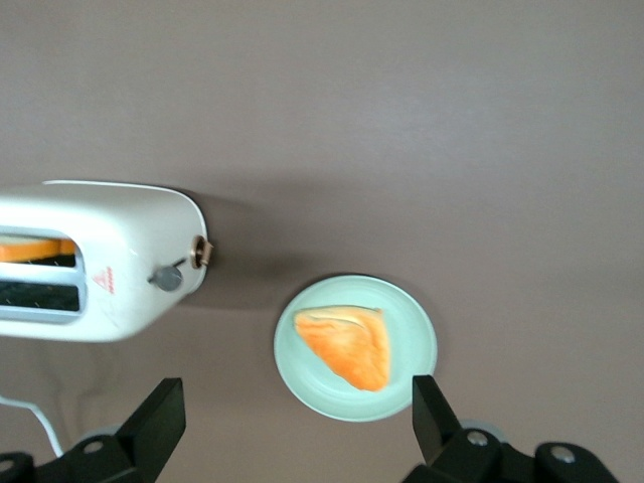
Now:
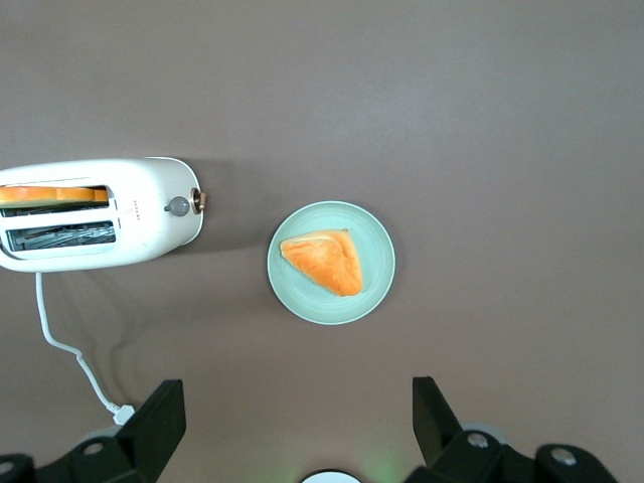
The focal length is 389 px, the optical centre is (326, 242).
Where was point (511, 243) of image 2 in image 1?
[584, 357]
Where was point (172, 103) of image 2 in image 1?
[187, 122]
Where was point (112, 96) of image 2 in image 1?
[114, 102]
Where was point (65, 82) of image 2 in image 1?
[61, 77]
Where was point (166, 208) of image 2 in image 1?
[150, 278]
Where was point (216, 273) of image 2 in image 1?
[213, 333]
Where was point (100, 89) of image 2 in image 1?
[101, 92]
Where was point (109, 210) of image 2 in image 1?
[75, 273]
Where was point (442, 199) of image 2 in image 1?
[506, 291]
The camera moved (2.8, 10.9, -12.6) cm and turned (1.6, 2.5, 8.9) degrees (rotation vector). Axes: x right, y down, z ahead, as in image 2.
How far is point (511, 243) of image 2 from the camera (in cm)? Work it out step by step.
In image 1: (584, 357)
Lens distortion: small
Without the rotation = (584, 357) rotated by (-1.6, -2.5, -8.9) degrees = (577, 326)
Parallax in y = 326 - 243 = 83 px
Pixels from centre = 326 - 242 = 84 px
Depth = (focal length * move down - pixels from centre * move ahead) / parallax = (389 * 10.9 - 84 * (-12.6)) / 83 = (4240.1 - (-1058.4)) / 83 = 5298.5 / 83 = 63.8 cm
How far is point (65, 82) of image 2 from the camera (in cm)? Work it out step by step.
In image 1: (61, 77)
Lens distortion: small
Without the rotation = (61, 77) rotated by (-1.6, -2.5, -8.9) degrees = (16, 130)
Parallax in x = 16 - 65 = -49 px
Pixels from centre = 16 - 326 = -310 px
Depth = (focal length * move right - pixels from centre * move ahead) / parallax = (389 * 2.8 - (-310) * (-12.6)) / (-49) = (1089.2 - 3906) / (-49) = -2816.8 / (-49) = 57.5 cm
